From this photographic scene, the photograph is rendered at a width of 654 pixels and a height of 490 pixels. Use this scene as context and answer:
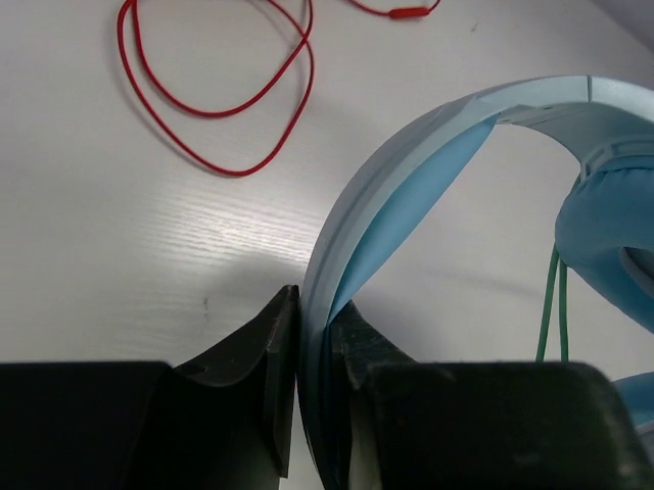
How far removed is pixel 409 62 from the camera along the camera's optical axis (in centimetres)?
34.2

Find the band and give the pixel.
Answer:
(409, 153)

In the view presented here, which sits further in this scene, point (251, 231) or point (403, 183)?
point (251, 231)

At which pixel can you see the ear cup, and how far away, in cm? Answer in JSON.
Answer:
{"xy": [613, 235], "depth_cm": 13.9}

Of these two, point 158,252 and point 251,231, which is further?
point 251,231

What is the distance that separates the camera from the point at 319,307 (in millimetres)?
105

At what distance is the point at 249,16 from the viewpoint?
0.270 meters

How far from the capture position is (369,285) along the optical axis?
0.272m

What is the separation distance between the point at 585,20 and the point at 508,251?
416 mm

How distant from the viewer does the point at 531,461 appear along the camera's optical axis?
29 mm

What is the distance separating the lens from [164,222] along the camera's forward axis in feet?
0.704

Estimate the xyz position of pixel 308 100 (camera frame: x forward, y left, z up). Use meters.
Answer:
(0.280, 0.015, 0.105)

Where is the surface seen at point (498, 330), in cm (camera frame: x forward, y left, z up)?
(32.5, -13.7, -6.5)

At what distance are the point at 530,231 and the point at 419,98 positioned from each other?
0.163 meters

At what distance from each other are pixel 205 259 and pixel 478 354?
217mm

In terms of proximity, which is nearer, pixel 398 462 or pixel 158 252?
pixel 398 462

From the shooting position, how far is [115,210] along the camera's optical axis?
20.4 centimetres

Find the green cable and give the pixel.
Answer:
[563, 307]

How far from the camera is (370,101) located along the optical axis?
1.014ft

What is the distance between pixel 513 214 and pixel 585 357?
15.2 cm
